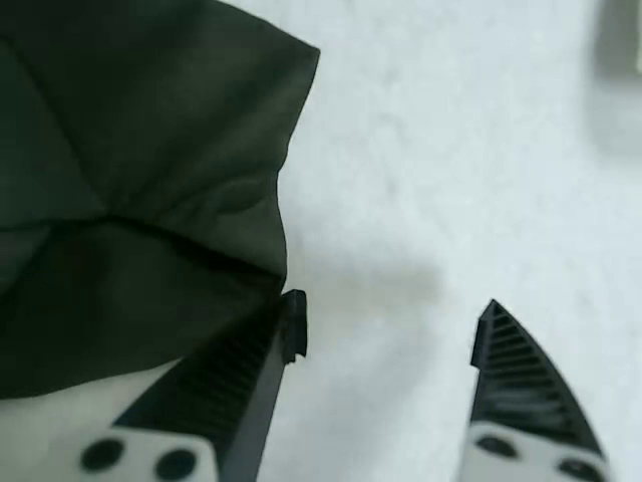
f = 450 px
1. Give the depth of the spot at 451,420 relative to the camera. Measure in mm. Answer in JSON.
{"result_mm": 138}
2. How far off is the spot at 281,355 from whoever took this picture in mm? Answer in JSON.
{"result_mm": 115}
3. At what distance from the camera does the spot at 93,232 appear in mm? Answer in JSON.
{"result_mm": 135}
